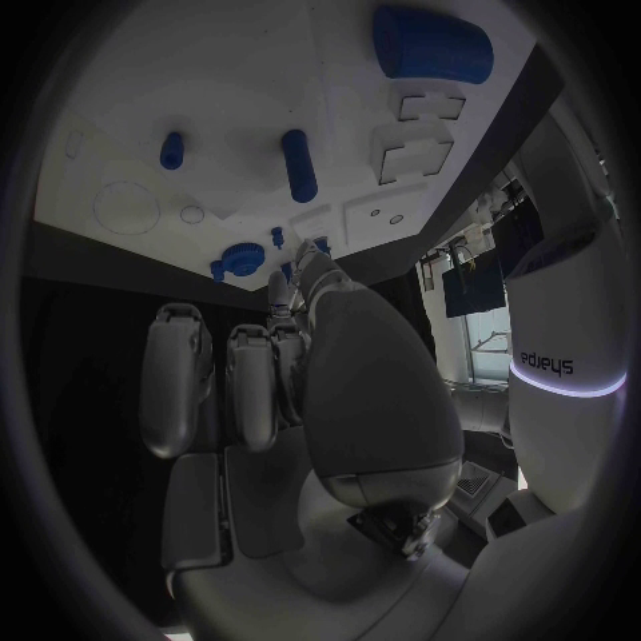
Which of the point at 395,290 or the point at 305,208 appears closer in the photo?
the point at 305,208

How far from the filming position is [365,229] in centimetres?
25.0

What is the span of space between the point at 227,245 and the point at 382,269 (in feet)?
1.49

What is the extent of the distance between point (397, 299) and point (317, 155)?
1599 millimetres

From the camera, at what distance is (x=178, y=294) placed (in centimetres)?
26.5

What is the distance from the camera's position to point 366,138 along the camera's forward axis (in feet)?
0.38

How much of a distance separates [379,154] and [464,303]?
5.015 ft

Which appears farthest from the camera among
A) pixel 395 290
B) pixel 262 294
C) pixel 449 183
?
pixel 395 290

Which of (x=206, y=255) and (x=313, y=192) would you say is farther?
(x=206, y=255)

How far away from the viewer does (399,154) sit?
11.0cm

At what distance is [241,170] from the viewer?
103 millimetres

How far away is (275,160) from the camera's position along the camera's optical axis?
10.5 cm

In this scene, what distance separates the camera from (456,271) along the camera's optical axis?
3.905 ft

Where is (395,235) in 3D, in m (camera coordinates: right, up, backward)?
(0.148, 0.122, -0.298)

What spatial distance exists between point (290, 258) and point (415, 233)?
0.25m

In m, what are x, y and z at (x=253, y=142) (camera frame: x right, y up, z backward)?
(-0.039, 0.088, -0.087)

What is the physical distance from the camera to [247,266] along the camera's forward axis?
22.3 cm

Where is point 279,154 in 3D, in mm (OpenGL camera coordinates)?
(-25, 90, -101)

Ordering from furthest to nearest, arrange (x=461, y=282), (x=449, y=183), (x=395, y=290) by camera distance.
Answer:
1. (x=395, y=290)
2. (x=461, y=282)
3. (x=449, y=183)

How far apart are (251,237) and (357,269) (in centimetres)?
31.2

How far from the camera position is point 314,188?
0.09 m

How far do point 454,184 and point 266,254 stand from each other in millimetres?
287
